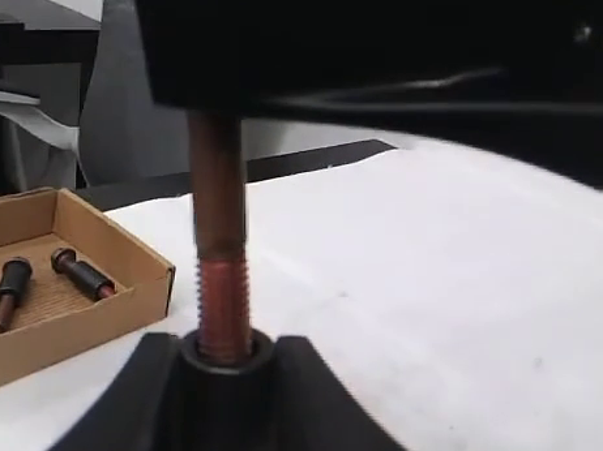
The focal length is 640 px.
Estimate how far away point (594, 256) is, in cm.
61.5
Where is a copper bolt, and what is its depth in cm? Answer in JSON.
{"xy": [216, 159], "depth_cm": 9.6}
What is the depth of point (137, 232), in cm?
55.6
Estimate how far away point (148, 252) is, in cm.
45.0
